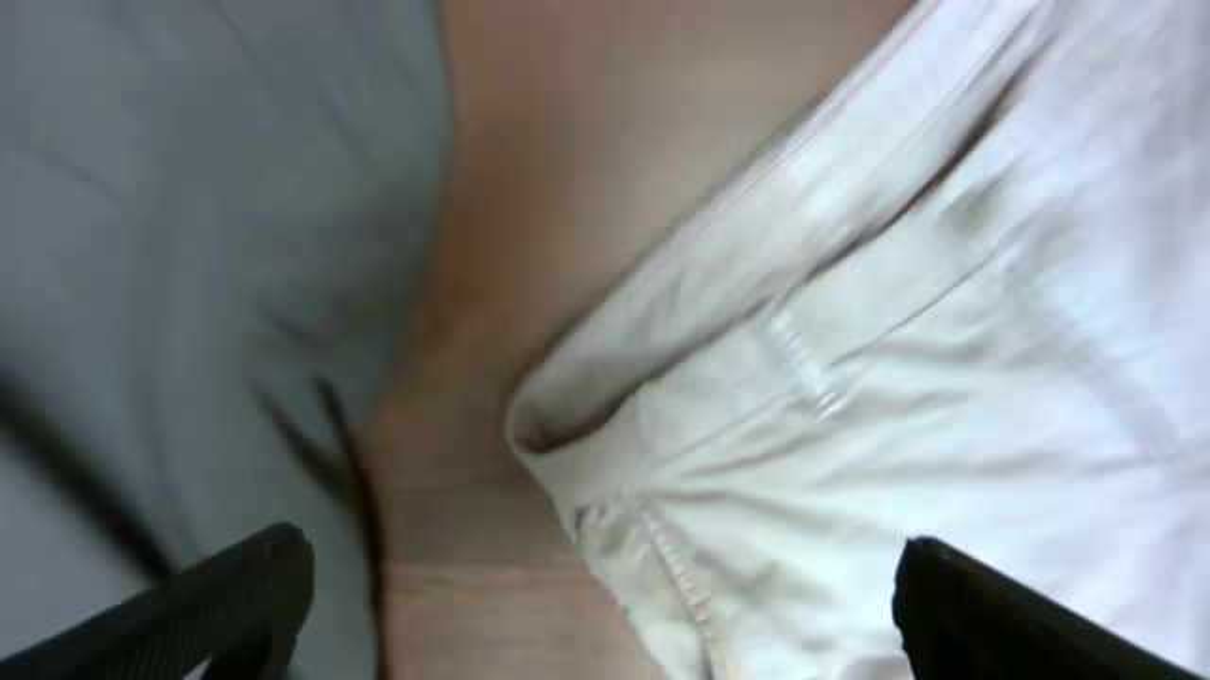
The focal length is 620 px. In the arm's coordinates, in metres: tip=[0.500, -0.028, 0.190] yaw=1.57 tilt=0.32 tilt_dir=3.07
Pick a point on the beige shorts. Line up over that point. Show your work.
Beige shorts: pixel (893, 361)
Going straight down, the gripper lands at: (596, 356)
Gap right in the picture ~ 0.139 m
Gap up in the picture ~ -0.002 m
Picture right, in the arm's axes = (cos(yaw), sin(yaw)) = (cos(1.57), sin(1.57)) = (0.001, 1.000)
Picture up, in the arm's axes = (-sin(yaw), cos(yaw)) = (-1.000, 0.001)
Move = gap right * picture right + gap up * picture up = 0.139 * (0.001, 1.000) + (-0.002) * (-1.000, 0.001) = (0.002, 0.139) m
New position = tip + move = (0.500, -0.028) + (0.002, 0.139) = (0.502, 0.111) m
Length of the move = sqrt(0.002**2 + 0.139**2) = 0.139 m
Lined up to begin with (within 0.02 m)? 0.139 >= 0.02, so no
